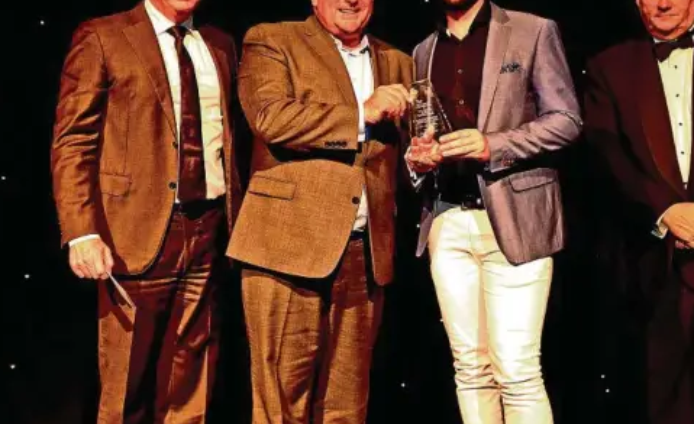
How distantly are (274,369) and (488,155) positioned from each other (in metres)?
0.92

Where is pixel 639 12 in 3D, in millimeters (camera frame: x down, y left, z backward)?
(-700, -1025, -3389)

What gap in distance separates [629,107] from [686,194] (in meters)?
0.32

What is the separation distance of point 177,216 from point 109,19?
0.66 m

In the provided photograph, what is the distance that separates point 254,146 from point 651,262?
132cm

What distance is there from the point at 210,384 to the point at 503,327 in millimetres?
990

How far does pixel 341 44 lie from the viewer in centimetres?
308

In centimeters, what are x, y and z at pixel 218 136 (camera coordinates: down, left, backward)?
(-24, 41, -315)

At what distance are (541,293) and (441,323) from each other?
844mm

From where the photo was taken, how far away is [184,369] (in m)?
3.19

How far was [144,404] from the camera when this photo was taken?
3159 mm

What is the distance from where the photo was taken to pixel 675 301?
3.12 meters

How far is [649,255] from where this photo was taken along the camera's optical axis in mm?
3122

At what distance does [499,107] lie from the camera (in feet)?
9.79

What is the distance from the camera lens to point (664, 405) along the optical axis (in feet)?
10.4

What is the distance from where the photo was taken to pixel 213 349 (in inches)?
128

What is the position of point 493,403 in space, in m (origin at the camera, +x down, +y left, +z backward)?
(0.59, -0.45, -3.06)

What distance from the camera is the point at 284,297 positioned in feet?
9.84
